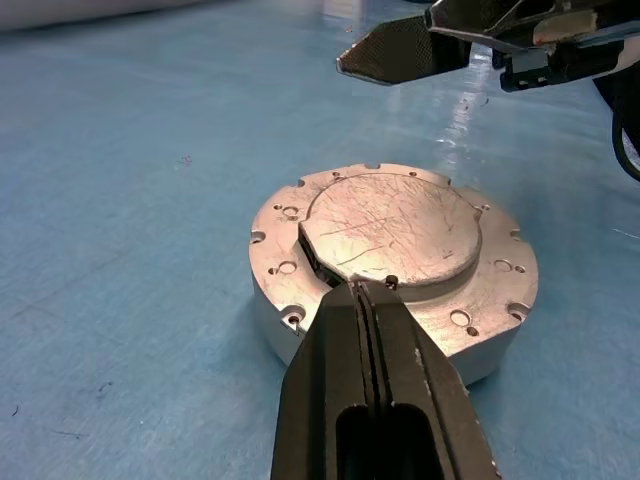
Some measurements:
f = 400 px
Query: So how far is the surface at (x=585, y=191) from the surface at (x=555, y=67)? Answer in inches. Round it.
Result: about 5in
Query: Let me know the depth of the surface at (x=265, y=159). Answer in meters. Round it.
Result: about 0.25m
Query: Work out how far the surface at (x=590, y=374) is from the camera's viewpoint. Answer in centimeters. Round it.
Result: about 14cm
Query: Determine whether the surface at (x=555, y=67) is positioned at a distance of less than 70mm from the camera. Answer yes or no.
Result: no
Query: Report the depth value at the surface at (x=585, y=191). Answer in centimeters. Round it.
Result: about 25cm
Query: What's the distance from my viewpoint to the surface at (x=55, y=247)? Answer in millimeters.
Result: about 173mm
